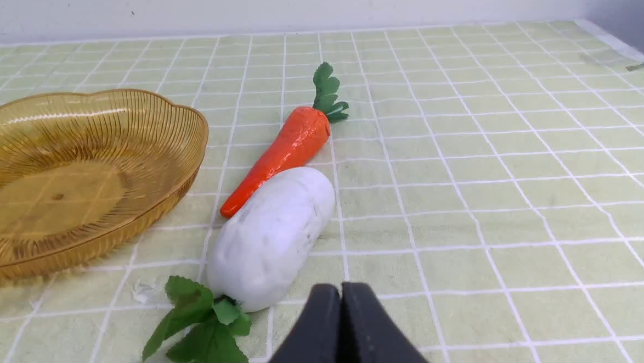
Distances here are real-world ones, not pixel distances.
The segment joining pixel column 540, row 318 and pixel column 376, row 91 has a length of 33.7 centimetres.
Seen from the camera, pixel column 370, row 263 lies at a depth of 33.9 centimetres.
The actual distance between pixel column 643, row 26 and pixel column 370, row 263 is close to 67.3 centimetres.
The camera sees pixel column 96, row 306 at a depth of 31.2 centimetres.
